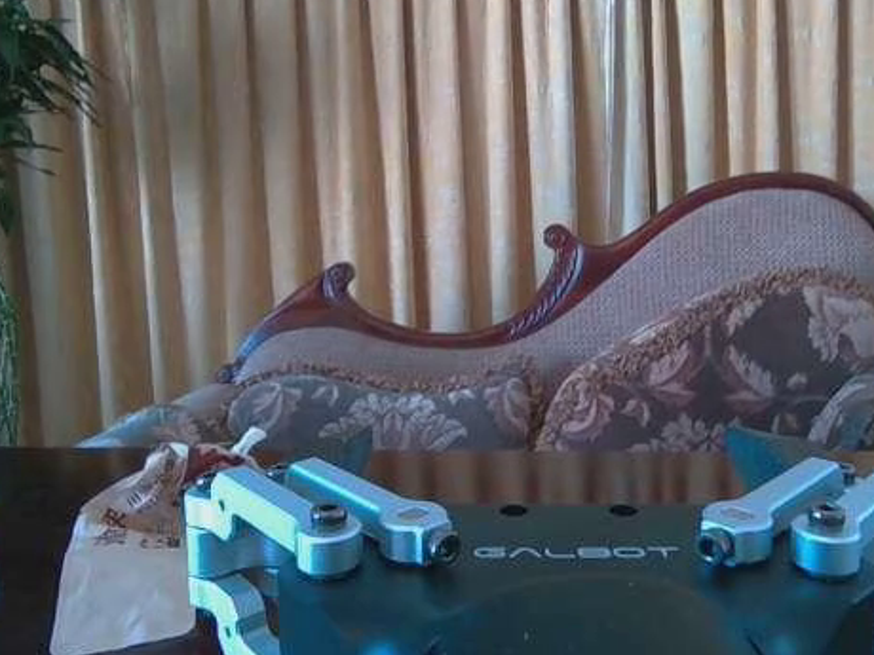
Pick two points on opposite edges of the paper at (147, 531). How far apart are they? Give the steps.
Real size: about 12.8 cm
Endpoints: (111, 649), (175, 443)
Apparent size = sqrt((175 - 111)^2 + (649 - 443)^2) = 216 px
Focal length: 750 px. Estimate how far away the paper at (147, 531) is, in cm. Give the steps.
Distance = focal length * real size / apparent size = 750 * 12.8 / 216 = 44.4 cm
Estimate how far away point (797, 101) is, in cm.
229.1
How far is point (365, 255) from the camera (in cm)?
245.0
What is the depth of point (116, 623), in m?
0.39
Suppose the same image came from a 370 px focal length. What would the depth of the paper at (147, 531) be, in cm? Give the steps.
Distance = focal length * real size / apparent size = 370 * 12.8 / 216 = 21.9 cm
